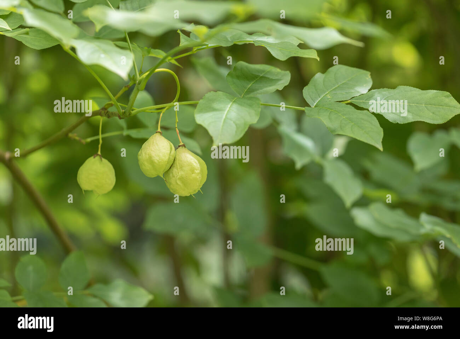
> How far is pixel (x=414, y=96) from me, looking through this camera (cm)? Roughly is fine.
Estimated at 42 cm.
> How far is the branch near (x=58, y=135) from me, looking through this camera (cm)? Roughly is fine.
Estimated at 46 cm.
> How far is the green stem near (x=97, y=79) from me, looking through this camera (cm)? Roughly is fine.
Estimated at 40 cm.
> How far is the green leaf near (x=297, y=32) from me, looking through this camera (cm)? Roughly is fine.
Estimated at 37 cm.
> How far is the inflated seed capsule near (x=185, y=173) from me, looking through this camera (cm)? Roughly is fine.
Estimated at 41 cm.
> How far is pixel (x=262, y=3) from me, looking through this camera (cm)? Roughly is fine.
Estimated at 31 cm.
